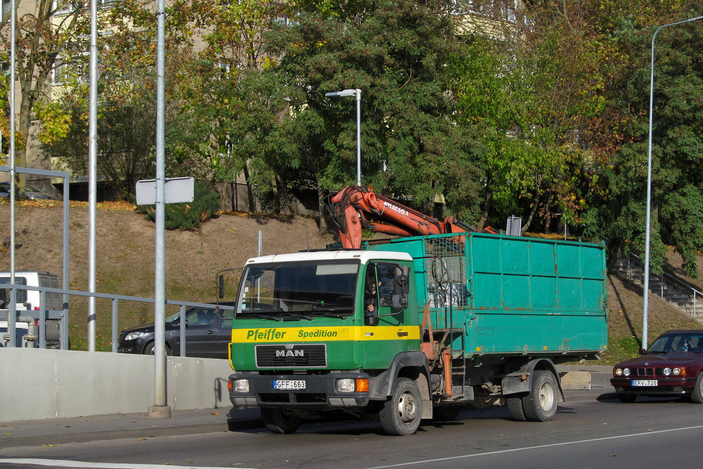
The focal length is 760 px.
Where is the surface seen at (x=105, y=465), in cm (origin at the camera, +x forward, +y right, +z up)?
(803, -261, -244)

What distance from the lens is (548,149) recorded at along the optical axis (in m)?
31.8

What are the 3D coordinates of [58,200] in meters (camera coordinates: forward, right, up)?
(31.44, -12.15, 1.42)

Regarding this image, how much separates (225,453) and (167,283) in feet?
57.5

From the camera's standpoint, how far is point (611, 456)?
889 centimetres

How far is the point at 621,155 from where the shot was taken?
34656mm

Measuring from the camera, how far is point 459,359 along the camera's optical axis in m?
11.2

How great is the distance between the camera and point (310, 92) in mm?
29672

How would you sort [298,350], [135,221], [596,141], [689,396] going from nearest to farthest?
[298,350] → [689,396] → [135,221] → [596,141]

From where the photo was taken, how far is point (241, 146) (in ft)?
101

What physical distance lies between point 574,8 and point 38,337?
33.4 meters

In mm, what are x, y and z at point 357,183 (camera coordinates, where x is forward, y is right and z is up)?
(24344, 179, 1645)

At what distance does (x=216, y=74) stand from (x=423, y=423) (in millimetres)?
22248

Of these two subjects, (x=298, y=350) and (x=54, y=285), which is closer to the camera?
(x=298, y=350)

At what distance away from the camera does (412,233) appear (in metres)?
13.5

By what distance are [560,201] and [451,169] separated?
314 inches

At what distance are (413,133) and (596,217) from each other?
470 inches

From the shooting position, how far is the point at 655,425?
480 inches

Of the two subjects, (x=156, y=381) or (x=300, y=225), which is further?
(x=300, y=225)

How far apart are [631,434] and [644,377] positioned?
5805 millimetres

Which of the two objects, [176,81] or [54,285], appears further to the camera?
[176,81]

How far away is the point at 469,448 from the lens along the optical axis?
9.62 metres

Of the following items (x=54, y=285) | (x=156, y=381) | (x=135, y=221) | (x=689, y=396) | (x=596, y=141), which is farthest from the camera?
(x=596, y=141)
